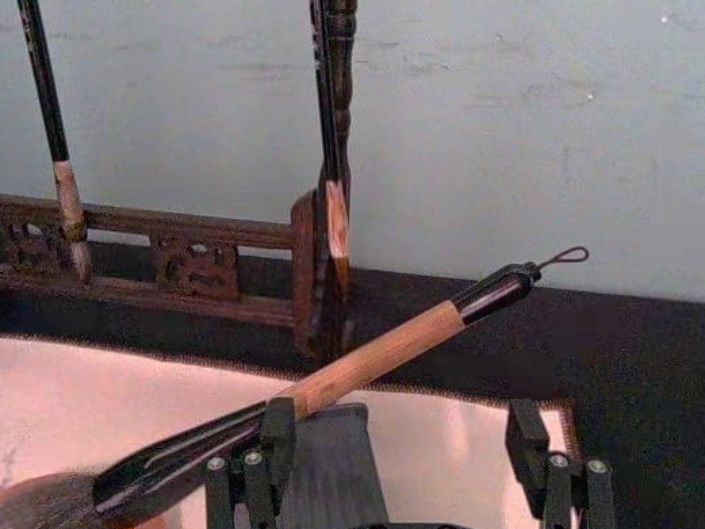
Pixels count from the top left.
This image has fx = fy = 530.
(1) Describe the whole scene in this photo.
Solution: A large brush with a wooden middle and dark ends lies at an angle across a pale mat on a black surface, over a dark grey slab. Behind it, two more brushes hang from a carved dark wooden stand in front of a pale grey-blue wall. Two black gripper fingers reach in from the bottom edge.
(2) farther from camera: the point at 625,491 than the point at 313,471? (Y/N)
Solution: Y.
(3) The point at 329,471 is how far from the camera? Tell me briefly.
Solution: The camera is 21.6 centimetres from the point at 329,471.
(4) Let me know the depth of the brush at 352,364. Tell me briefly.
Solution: 21.2 centimetres, roughly.
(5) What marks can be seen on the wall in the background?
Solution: The wall has faint scuffs and scratches scattered across it.
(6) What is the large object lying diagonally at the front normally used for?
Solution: Calligraphy or ink painting
